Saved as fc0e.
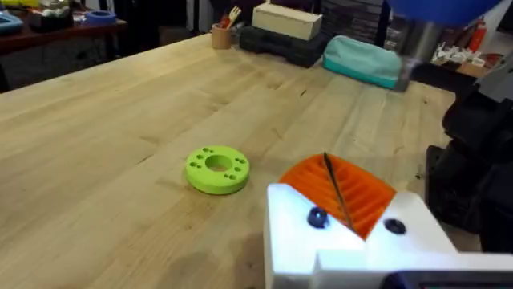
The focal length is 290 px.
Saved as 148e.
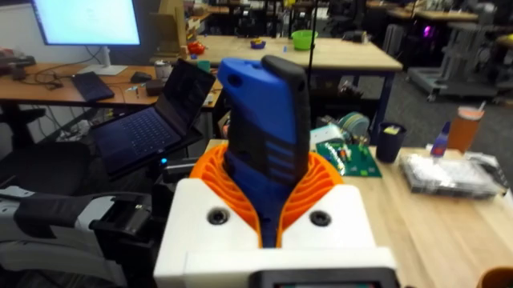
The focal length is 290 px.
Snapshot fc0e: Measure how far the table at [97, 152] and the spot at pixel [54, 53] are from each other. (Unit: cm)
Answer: They're about 263.3 centimeters apart.
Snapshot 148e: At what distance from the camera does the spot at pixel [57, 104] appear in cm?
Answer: It's about 147.6 centimeters away.
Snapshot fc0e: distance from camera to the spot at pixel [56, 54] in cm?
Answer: Somewhere near 244.9 centimeters.
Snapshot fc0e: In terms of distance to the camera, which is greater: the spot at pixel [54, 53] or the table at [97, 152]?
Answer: The spot at pixel [54, 53] is farther.
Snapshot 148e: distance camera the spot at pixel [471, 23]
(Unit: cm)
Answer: Roughly 334.3 centimeters from the viewpoint.
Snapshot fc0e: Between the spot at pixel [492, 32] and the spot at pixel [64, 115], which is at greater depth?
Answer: The spot at pixel [492, 32] is the more distant one.
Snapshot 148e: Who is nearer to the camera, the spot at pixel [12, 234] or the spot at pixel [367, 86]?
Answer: Closer: the spot at pixel [12, 234]
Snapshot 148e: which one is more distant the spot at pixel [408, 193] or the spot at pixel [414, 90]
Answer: The spot at pixel [414, 90] is deeper.
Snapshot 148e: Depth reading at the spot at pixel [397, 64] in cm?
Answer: Maybe 207.4 centimeters.
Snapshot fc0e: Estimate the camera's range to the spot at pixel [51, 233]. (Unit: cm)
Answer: Maybe 30.6 centimeters.
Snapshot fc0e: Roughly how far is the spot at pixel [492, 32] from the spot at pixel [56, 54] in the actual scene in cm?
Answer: Approximately 308.2 centimeters.
